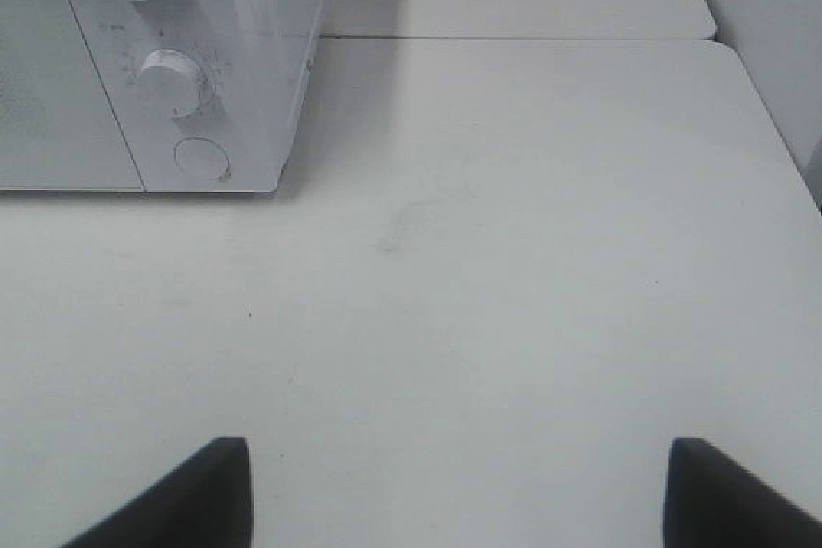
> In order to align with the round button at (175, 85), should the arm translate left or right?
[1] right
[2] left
[2]
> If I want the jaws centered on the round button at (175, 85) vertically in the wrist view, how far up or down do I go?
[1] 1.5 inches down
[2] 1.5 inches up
[2]
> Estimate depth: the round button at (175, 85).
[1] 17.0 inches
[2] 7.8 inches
[1]
